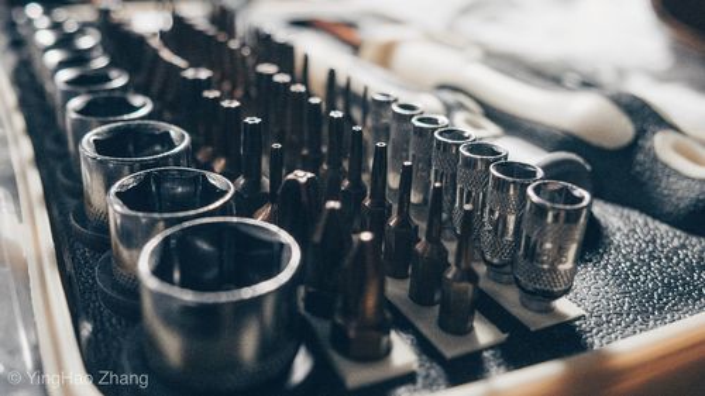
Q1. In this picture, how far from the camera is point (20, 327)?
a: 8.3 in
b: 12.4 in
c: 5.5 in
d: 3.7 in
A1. a

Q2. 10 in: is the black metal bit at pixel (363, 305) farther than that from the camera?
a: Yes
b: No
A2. b

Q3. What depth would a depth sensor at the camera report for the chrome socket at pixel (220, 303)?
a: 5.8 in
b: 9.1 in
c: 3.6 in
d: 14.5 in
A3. a

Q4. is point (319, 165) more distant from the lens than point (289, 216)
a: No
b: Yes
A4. b

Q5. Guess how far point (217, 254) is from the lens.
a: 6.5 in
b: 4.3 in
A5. a

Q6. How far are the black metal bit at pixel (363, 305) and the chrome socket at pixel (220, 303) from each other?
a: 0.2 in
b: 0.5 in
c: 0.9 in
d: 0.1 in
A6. c

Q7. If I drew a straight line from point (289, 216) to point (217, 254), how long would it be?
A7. 0.7 in

